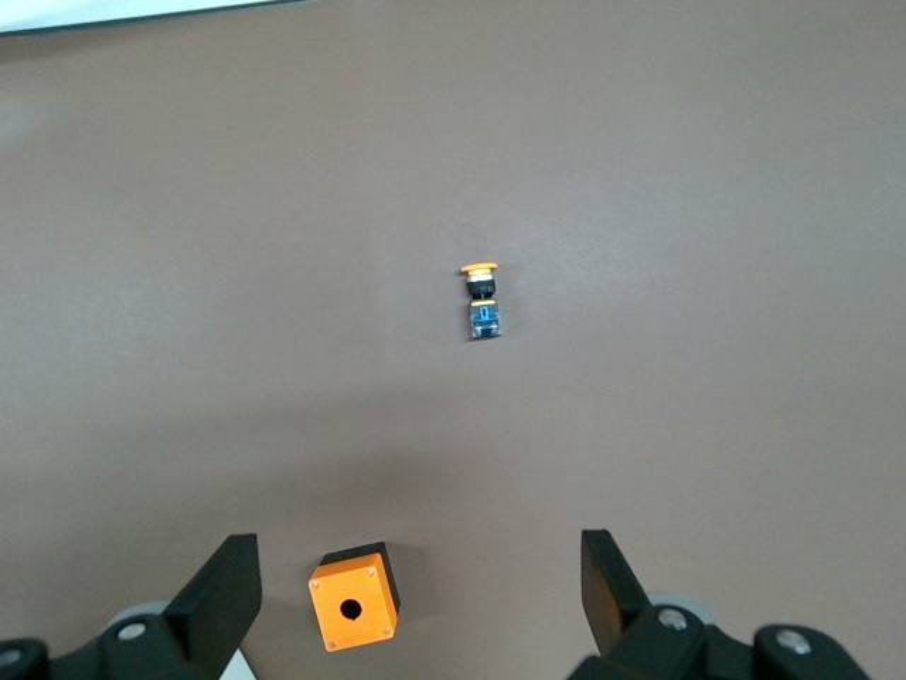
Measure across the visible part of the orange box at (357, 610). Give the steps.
Actual size ≈ 9.5 cm
Opposite edges: (343, 551), (366, 643)
Size in the image = √((366 - 343)² + (643 - 551)²) = 95 px
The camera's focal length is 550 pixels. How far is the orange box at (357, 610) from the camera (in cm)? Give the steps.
Distance from the camera = focal length × actual size / size in the image = 550 × 9.5 / 95 = 55.0 cm
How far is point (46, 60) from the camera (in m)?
0.595
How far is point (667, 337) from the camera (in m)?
0.594
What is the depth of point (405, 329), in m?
0.601
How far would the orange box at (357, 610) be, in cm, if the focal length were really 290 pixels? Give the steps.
Distance from the camera = focal length × actual size / size in the image = 290 × 9.5 / 95 = 29.0 cm
